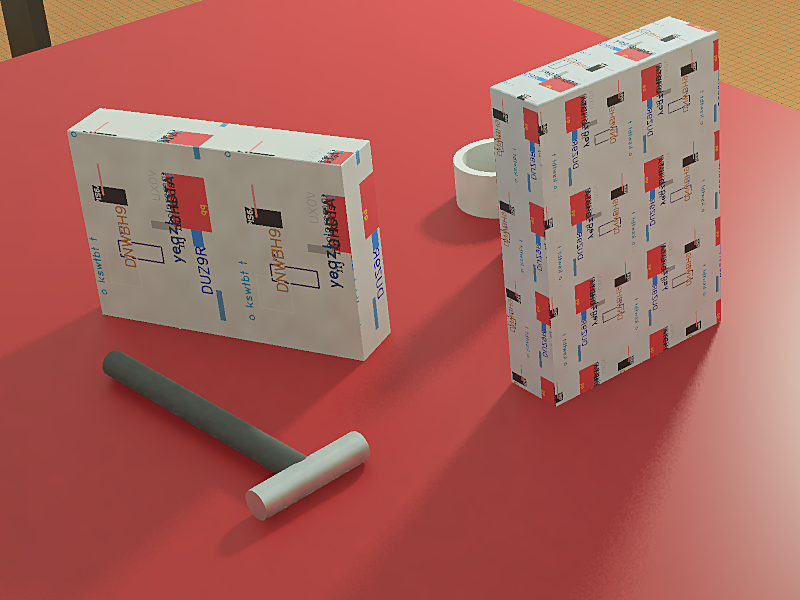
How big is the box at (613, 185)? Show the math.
True size ~ 28.7 cm
Opposite edges: (603, 43), (627, 369)
Apparent size = sqrt((627 - 603)**2 + (369 - 43)**2) = 327 px
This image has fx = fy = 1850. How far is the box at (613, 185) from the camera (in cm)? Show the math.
Distance from the camera = focal length * true size / apparent size = 1850 * 28.7 / 327 = 162.4 cm
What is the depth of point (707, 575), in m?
1.358
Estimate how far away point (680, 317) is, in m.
1.637
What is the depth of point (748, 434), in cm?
151.3
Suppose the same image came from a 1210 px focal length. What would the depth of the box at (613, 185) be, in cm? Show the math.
Distance from the camera = focal length * true size / apparent size = 1210 * 28.7 / 327 = 106.2 cm
